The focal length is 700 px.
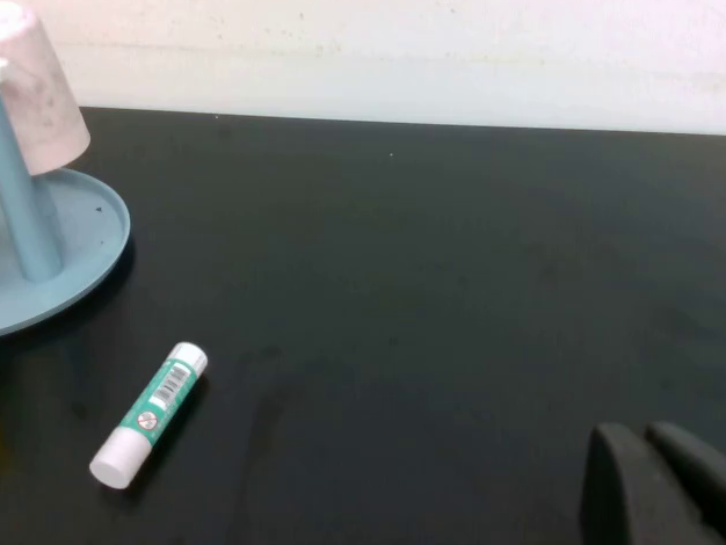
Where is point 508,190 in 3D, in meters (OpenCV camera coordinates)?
(0.108, -0.061, 0.523)

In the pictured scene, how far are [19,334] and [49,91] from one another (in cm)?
13.8

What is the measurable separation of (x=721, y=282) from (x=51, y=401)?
40.3 cm

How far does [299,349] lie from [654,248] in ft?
0.834

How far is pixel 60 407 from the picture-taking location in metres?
0.352

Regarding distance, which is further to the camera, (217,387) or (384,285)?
(384,285)

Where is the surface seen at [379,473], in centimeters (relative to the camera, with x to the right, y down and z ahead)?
(0.8, 9.6, 33.3)

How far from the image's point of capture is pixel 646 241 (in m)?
0.483

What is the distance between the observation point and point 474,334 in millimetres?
407

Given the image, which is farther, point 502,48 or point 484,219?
point 502,48

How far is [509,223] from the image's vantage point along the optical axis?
49.2 cm

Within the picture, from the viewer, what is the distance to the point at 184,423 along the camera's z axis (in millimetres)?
348

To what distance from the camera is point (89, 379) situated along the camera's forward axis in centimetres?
36.6

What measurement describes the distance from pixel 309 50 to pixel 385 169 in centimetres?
11.9

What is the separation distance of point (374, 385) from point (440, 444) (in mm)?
48

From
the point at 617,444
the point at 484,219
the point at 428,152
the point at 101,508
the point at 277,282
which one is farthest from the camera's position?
the point at 428,152

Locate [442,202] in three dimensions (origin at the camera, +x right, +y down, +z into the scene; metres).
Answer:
(0.057, -0.051, 0.508)

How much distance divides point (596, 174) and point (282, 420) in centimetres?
32.9

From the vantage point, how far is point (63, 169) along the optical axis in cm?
49.0

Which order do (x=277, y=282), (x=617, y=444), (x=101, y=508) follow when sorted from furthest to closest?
(x=277, y=282) > (x=101, y=508) > (x=617, y=444)

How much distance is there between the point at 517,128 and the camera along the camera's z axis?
595mm

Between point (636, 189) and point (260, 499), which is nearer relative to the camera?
point (260, 499)

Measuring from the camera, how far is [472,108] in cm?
59.5
